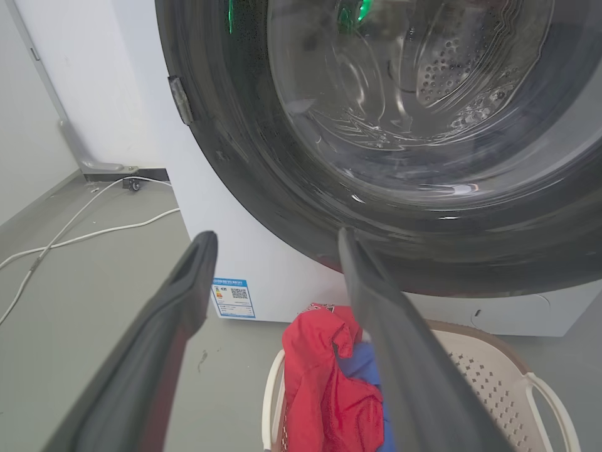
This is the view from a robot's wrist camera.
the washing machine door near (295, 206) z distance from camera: 37.0 cm
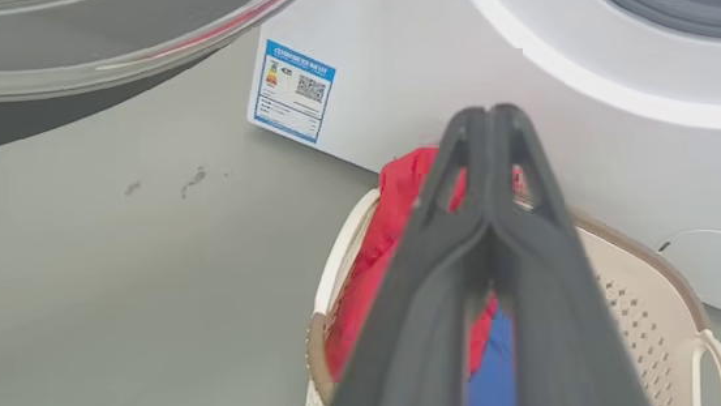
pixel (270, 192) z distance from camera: 69.5 cm
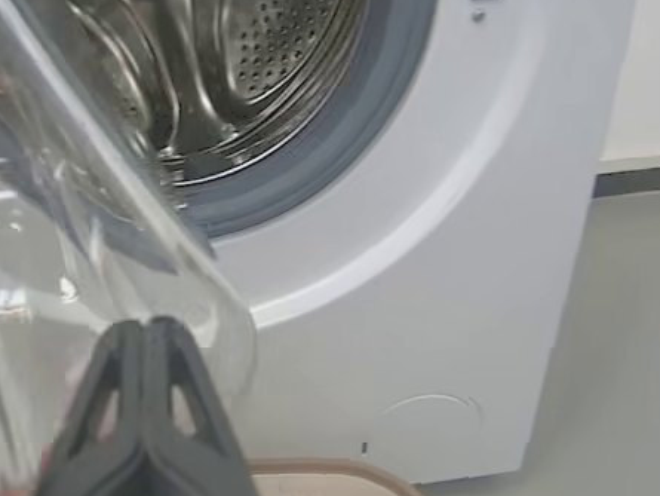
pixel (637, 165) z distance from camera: 134.2 cm
